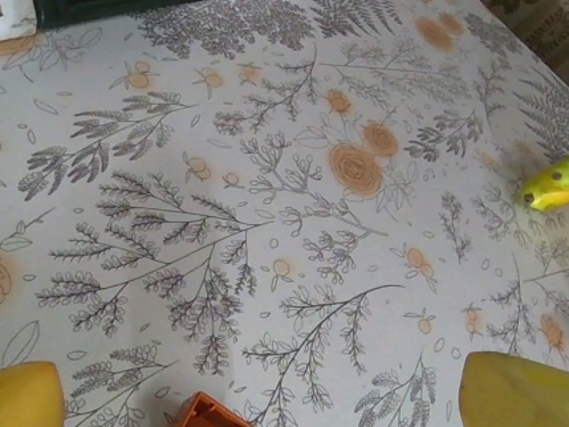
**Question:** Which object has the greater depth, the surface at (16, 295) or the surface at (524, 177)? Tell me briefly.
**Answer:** The surface at (524, 177) is further.

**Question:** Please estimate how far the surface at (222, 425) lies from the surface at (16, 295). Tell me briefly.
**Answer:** Best guess: 9 centimetres.

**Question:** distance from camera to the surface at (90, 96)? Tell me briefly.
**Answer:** Somewhere near 26 centimetres.

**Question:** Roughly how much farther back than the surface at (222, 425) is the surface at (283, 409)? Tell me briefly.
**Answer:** About 3 centimetres.

